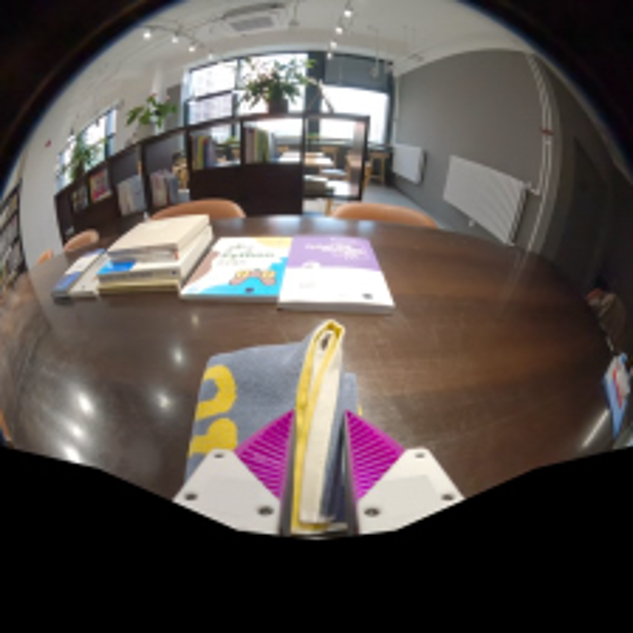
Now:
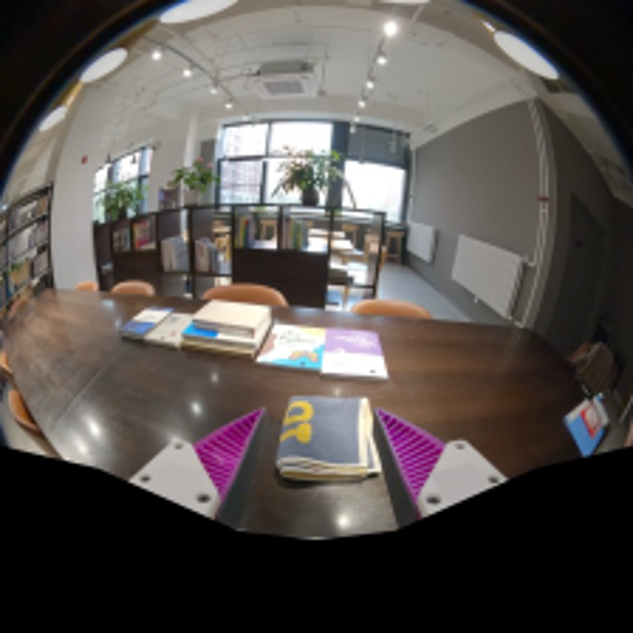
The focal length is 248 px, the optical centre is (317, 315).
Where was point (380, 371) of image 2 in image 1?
[379, 295]
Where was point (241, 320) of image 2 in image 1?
[163, 238]
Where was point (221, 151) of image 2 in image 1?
[188, 93]
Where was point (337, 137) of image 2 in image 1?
[313, 64]
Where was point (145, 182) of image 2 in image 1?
[111, 141]
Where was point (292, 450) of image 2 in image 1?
hidden
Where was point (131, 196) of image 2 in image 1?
[88, 153]
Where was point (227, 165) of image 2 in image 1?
[194, 104]
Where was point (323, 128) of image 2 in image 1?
[297, 58]
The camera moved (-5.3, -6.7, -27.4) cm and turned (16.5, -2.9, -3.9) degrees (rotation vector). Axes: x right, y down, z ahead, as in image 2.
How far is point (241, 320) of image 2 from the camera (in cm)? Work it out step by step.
Same point in image 1: (163, 238)
Lens distortion: too large to triangulate
Estimated depth ≈ 73.4 cm
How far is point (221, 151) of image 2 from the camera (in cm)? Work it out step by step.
Same point in image 1: (188, 93)
Lens distortion: too large to triangulate
Estimated depth ≈ 500.2 cm
